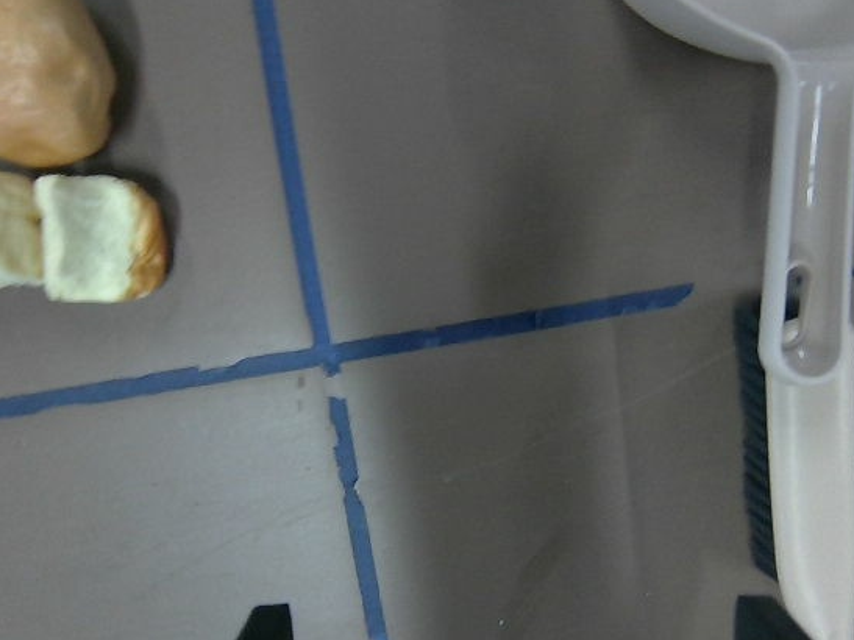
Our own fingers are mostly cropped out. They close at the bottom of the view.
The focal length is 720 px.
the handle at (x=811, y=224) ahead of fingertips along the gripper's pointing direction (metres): 0.14
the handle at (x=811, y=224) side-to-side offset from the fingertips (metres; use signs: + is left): -0.13
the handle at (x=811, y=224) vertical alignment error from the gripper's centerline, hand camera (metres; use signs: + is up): +0.10
